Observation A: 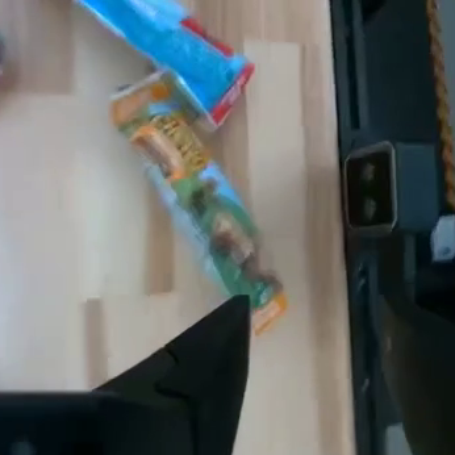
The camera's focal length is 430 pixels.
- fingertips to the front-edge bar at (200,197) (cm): 11.2
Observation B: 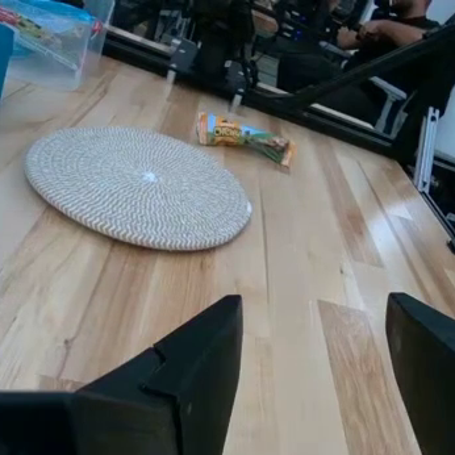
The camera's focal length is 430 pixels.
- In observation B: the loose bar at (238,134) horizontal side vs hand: left
